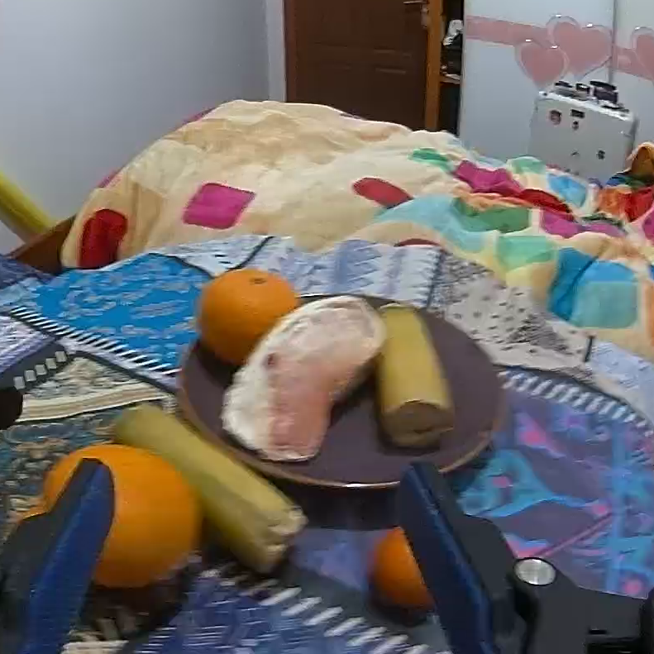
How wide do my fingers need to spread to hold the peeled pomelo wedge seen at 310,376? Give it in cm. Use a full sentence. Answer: To fit around the peeled pomelo wedge seen at 310,376, the fingers should spread 5.7 cm.
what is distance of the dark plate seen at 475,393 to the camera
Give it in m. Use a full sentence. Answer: From where the picture was taken, the dark plate seen at 475,393 is about 0.284 m away.
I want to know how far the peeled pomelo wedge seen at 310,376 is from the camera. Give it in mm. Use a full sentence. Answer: In this image, the depth of the peeled pomelo wedge seen at 310,376 is roughly 267 mm.
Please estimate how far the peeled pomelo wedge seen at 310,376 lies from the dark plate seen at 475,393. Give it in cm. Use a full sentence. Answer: The direct distance between the peeled pomelo wedge seen at 310,376 and the dark plate seen at 475,393 works out to 10.4 cm.
